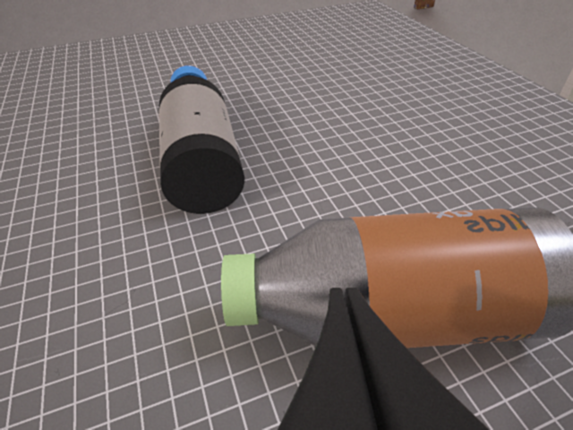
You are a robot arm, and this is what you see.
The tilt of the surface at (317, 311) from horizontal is 63°.
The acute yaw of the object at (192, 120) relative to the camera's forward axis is 13°.
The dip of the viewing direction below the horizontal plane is 44°.
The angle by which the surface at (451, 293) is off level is 48°.
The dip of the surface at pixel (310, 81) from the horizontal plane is 0°.
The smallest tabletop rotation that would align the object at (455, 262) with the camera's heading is 88°.
